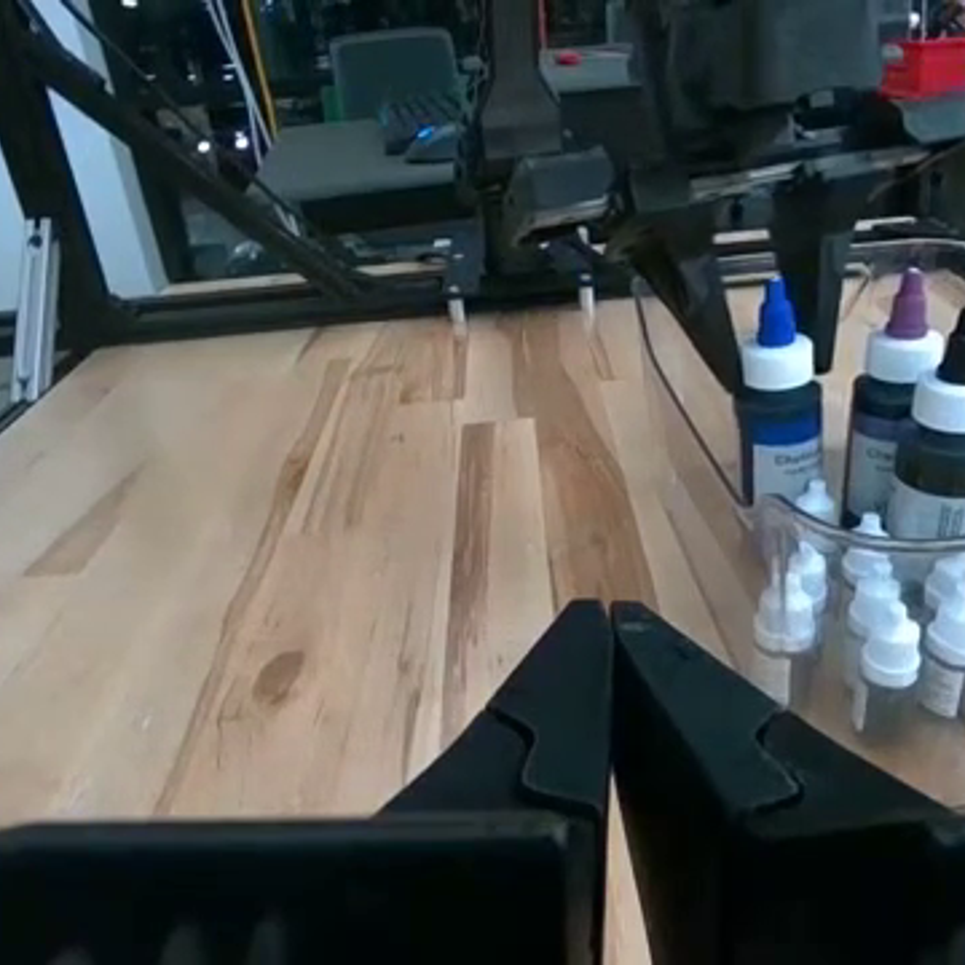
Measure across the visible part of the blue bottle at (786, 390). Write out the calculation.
Physical size ≈ 2.8 cm
Endpoints: (743, 390), (818, 390)
Size in the image = 818 − 743 = 75 px
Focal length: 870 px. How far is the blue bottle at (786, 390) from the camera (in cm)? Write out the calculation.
Depth = focal length × physical size ÷ size in the image = 870 × 2.8 ÷ 75 = 32.5 cm
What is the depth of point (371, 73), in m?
3.100
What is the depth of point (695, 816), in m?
0.068
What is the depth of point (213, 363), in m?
0.677
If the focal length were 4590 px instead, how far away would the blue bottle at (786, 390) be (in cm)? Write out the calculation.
Depth = focal length × physical size ÷ size in the image = 4590 × 2.8 ÷ 75 = 171.4 cm
